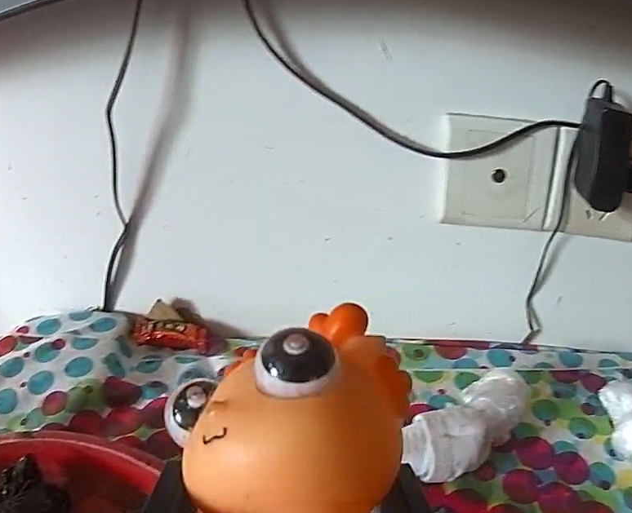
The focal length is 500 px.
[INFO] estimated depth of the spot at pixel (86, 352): 0.396 metres.
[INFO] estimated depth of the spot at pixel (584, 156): 0.315 metres.
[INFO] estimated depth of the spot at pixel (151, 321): 0.440 metres.
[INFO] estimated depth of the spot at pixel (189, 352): 0.430 metres.
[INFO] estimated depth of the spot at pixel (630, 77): 0.309 metres.
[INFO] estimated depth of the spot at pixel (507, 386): 0.335 metres.
